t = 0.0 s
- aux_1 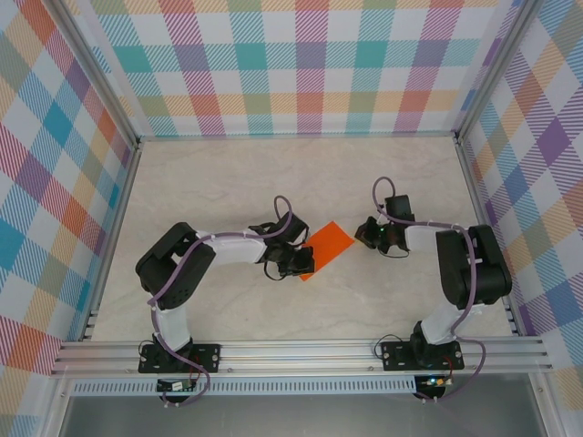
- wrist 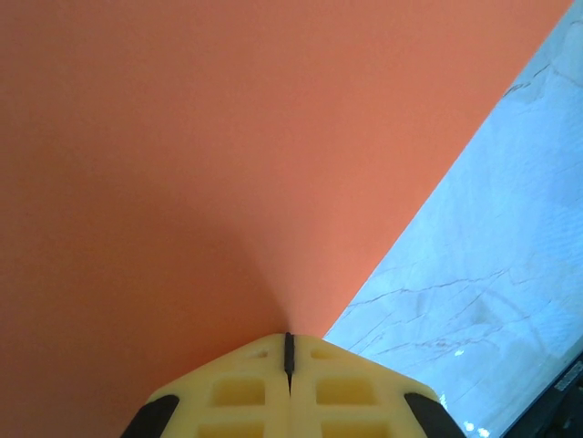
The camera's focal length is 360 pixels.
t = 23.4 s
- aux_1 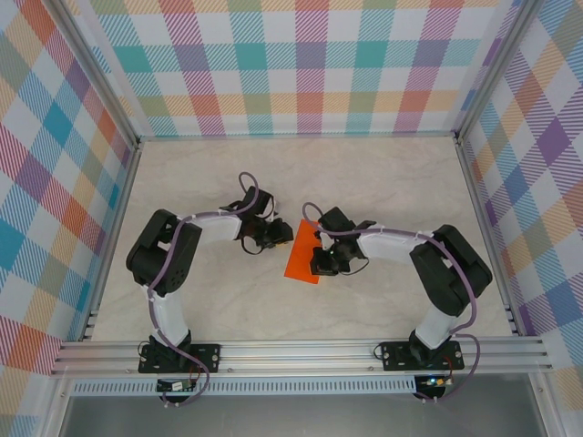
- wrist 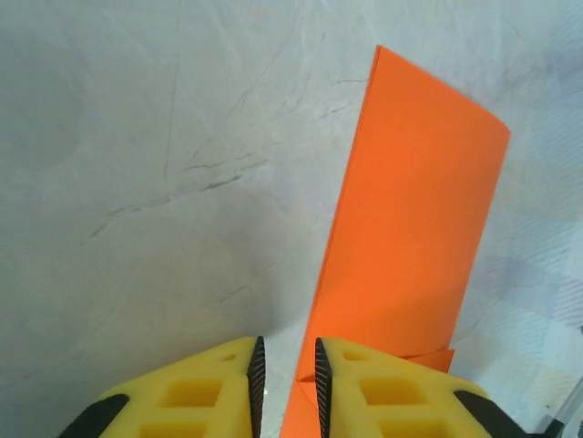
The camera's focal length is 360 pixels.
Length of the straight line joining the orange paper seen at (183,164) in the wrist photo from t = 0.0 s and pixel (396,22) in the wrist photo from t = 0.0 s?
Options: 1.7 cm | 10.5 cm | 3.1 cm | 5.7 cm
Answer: 5.7 cm
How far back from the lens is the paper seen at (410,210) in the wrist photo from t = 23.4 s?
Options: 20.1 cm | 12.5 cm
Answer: 12.5 cm
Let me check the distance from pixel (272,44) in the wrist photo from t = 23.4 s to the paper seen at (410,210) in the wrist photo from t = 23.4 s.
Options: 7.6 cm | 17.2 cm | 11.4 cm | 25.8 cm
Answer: 7.6 cm
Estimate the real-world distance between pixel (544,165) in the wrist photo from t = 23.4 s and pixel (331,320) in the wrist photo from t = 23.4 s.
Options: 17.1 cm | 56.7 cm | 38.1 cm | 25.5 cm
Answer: 17.1 cm
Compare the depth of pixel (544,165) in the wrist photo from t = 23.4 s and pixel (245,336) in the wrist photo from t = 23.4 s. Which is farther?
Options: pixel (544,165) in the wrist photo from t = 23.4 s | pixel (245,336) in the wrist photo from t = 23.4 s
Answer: pixel (544,165) in the wrist photo from t = 23.4 s
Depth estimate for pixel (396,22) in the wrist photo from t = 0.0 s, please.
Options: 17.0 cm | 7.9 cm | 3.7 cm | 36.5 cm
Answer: 7.9 cm
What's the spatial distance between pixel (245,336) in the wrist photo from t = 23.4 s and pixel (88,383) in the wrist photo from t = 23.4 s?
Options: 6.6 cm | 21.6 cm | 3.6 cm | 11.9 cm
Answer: 3.6 cm
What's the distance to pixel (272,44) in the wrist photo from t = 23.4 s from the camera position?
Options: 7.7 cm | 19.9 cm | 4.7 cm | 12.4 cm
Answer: 7.7 cm
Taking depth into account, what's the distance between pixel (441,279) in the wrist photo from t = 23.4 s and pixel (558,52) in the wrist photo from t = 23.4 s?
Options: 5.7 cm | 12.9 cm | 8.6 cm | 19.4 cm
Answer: 12.9 cm
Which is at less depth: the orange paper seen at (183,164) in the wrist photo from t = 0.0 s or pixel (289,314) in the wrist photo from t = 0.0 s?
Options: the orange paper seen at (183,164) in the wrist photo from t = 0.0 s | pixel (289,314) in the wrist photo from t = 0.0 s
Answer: the orange paper seen at (183,164) in the wrist photo from t = 0.0 s
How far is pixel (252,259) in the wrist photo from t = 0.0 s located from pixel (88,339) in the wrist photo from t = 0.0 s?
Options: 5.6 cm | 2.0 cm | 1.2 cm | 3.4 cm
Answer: 3.4 cm
